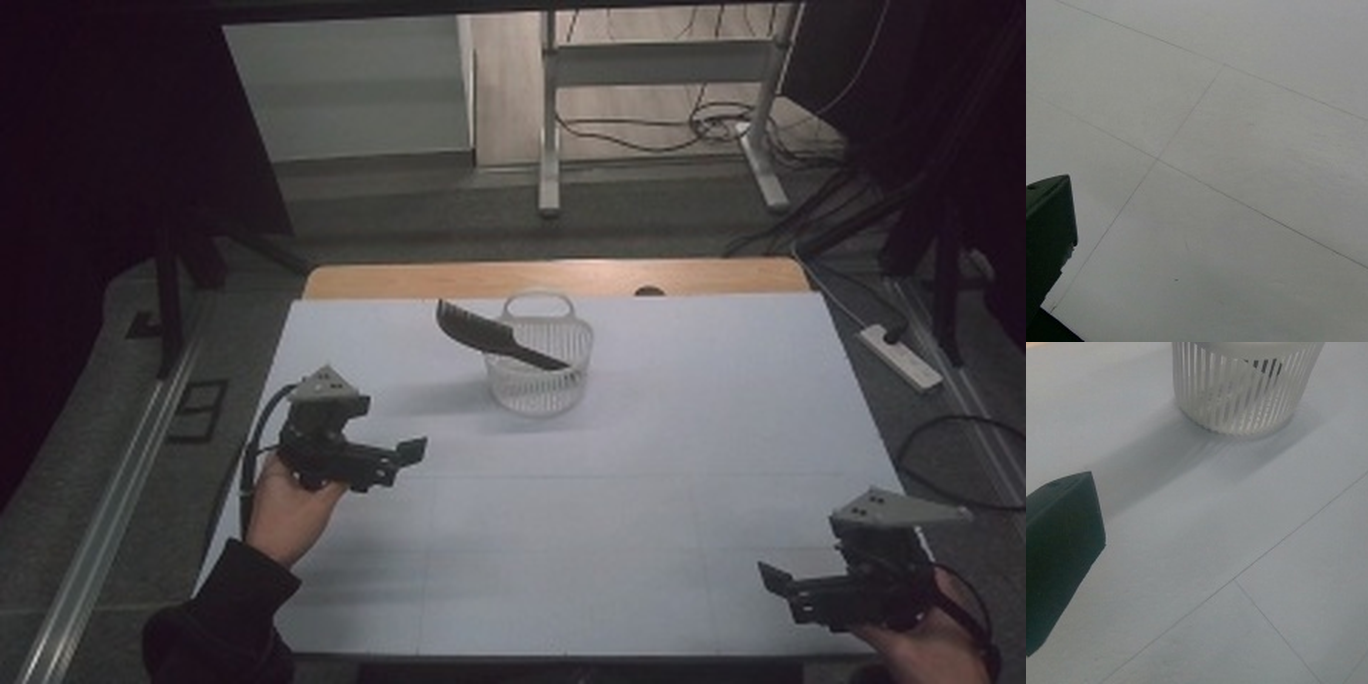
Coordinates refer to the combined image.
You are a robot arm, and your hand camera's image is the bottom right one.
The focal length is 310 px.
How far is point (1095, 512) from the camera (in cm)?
8.3
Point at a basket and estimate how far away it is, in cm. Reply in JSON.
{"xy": [1246, 385], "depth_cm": 22.5}
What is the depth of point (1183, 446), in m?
0.266
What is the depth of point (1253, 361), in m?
0.207
